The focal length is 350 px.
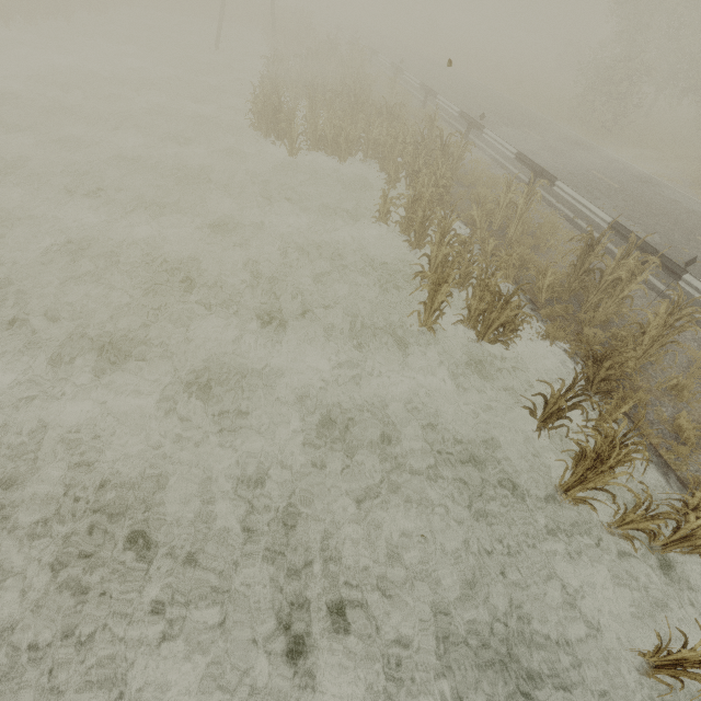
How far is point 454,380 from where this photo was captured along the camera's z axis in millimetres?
7004

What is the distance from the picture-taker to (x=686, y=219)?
12.1 m

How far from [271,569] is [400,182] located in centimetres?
1181

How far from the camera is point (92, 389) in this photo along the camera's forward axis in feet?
19.1

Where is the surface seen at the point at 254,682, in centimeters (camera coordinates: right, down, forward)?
(-102, 353, 373)

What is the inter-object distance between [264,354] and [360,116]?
11.2 meters

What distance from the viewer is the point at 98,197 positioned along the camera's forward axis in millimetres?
9781

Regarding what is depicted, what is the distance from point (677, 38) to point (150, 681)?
32265 millimetres

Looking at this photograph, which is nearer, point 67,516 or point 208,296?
point 67,516

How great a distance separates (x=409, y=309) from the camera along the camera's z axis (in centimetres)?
833

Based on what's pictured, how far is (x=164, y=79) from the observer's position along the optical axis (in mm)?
17938

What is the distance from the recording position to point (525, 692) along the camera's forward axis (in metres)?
3.95

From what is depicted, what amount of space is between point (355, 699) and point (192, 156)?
48.5 ft

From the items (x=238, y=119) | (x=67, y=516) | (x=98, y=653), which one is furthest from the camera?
(x=238, y=119)

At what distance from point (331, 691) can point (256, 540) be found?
178 cm

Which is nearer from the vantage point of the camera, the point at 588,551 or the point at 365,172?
the point at 588,551

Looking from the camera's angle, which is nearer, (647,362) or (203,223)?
(647,362)

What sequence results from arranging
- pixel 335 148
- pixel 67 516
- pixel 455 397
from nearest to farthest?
1. pixel 67 516
2. pixel 455 397
3. pixel 335 148

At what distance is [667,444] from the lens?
604cm
